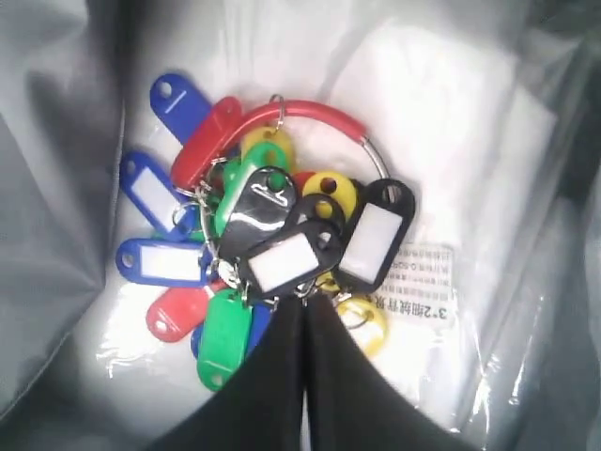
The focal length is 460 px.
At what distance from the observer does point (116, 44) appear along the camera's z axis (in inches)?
7.81

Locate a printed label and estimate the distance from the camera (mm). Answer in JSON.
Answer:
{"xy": [423, 283], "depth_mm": 181}

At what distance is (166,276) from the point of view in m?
0.213

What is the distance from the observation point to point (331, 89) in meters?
0.191

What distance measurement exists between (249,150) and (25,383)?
0.475 ft

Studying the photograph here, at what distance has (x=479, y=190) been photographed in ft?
0.568

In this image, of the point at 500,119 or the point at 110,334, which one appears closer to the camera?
the point at 500,119

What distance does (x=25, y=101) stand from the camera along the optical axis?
0.561 feet

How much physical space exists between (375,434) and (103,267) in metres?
0.187

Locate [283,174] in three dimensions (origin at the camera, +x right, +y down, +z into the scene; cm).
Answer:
(-0.6, -1.2, 18.6)

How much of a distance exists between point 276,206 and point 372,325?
61 millimetres

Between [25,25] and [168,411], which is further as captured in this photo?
[168,411]

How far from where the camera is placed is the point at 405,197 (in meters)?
0.175

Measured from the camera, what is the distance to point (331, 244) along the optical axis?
18.0 cm

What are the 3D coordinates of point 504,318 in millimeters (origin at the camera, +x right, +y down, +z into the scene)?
(78, 43, 176)

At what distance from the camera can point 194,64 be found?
8.21 inches

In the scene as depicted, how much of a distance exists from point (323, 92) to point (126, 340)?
0.506ft
